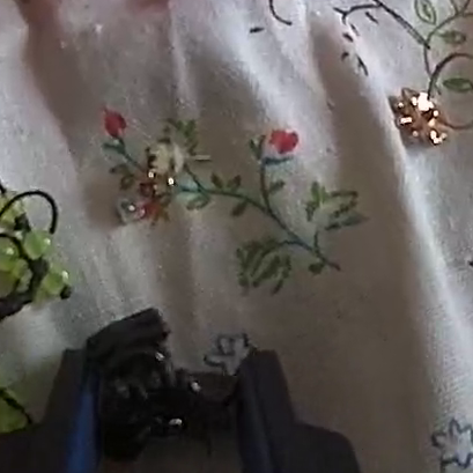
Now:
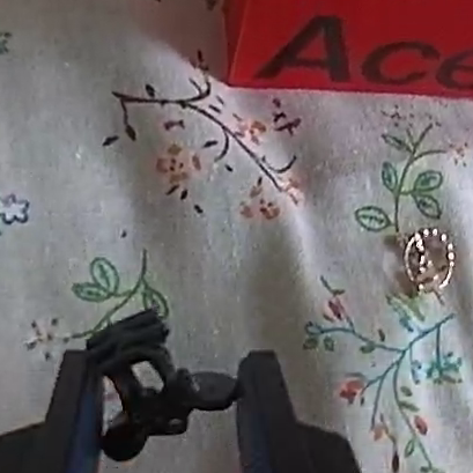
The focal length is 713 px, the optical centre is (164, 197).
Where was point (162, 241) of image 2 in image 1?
out of view
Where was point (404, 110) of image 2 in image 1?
out of view
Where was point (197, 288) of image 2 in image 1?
out of view
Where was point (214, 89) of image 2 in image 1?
out of view
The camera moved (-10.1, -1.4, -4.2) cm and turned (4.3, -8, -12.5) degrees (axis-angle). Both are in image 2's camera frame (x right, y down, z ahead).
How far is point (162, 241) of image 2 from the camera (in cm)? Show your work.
Match in image 1: out of view, so can't triangulate
Depth ≈ 17.0 cm
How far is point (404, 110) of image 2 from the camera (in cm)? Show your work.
Match in image 1: out of view, so can't triangulate
Depth ≈ 19.8 cm
